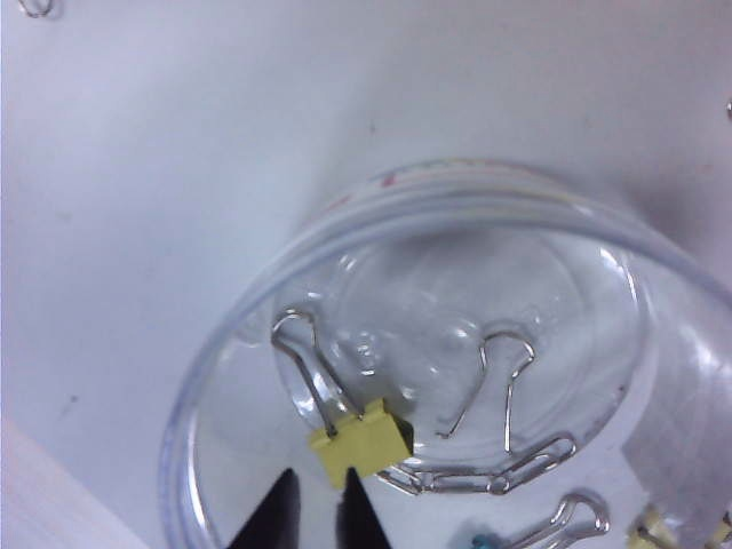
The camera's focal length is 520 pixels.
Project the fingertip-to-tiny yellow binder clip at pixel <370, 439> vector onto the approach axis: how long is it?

Roughly 3.2 cm ahead of the tips.

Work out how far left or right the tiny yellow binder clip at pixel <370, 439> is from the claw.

Just about 0.8 cm to the right.

